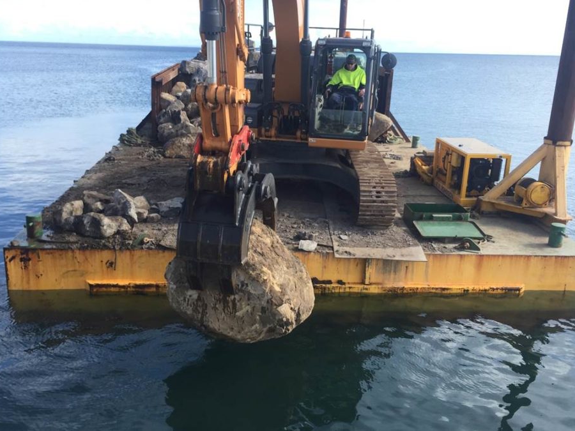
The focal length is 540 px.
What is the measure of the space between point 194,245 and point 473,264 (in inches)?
213

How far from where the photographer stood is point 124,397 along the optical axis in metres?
6.65

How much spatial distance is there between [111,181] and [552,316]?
9514 mm

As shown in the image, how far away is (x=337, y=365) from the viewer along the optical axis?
748cm

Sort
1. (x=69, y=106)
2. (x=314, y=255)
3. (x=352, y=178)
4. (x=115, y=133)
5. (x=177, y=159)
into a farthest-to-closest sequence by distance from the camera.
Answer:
(x=69, y=106) > (x=115, y=133) > (x=177, y=159) > (x=352, y=178) > (x=314, y=255)

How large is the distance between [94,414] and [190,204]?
2869 millimetres

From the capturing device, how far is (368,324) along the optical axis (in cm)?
859

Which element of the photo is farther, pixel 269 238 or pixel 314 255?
pixel 314 255

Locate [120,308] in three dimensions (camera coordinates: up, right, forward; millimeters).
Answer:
(-1508, -2701, 8655)

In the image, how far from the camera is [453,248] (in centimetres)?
932

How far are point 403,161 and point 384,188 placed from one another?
20.4 ft

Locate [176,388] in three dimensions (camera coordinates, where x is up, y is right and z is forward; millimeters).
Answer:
(-2199, -1417, 6815)

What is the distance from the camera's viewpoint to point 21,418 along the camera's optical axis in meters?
6.24

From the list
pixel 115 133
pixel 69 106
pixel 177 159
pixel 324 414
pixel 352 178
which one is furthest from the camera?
pixel 69 106

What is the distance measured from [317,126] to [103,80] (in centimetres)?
5886

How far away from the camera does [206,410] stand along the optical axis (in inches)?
255

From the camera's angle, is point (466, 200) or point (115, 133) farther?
point (115, 133)

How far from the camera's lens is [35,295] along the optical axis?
8.75 metres

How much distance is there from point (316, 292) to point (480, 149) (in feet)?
17.3

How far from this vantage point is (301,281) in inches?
267

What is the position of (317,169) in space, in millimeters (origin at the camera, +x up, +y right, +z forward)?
(937, 617, 10992)

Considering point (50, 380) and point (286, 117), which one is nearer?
point (50, 380)

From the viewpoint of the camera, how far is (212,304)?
20.0ft
